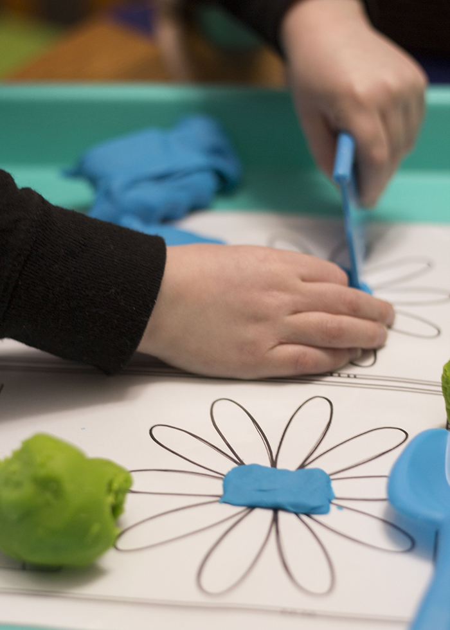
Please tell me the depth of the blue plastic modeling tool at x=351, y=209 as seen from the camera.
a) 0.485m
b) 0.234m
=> a)
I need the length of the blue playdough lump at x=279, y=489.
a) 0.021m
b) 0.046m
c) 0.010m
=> b)
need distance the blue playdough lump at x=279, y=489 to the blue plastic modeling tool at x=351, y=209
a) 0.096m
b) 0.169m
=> b)
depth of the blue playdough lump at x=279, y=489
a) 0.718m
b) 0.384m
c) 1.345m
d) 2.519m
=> b)
